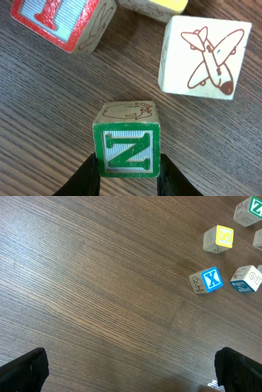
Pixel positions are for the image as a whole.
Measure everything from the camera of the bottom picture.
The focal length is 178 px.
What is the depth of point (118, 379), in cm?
24.0
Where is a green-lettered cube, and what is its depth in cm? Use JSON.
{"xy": [257, 207], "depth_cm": 28.0}
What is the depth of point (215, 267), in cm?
24.8
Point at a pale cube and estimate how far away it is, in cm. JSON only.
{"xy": [255, 278], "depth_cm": 26.9}
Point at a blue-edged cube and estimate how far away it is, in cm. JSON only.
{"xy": [212, 279], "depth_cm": 24.8}
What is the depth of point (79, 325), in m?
0.231
